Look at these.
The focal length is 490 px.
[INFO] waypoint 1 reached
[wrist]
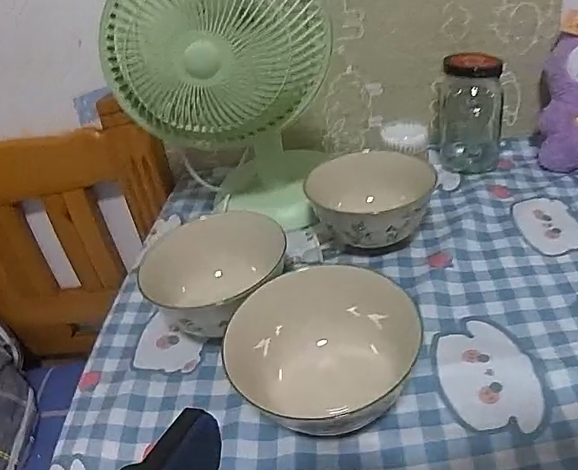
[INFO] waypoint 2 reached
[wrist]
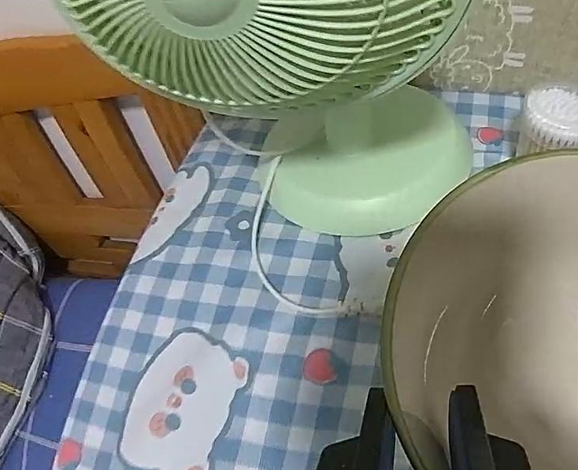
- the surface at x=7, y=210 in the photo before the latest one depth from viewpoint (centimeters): 74
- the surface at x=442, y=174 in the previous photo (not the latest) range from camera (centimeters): 58
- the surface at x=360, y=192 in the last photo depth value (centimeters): 34
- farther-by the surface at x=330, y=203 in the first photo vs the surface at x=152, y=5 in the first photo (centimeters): 10
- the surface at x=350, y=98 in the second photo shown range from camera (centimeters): 25
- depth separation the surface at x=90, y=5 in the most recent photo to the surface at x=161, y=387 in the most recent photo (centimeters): 10
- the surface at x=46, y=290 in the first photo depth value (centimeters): 85
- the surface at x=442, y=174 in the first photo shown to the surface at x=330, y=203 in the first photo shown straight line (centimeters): 19
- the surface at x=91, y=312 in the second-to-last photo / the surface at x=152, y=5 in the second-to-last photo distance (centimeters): 64
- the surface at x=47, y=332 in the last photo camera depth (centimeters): 72
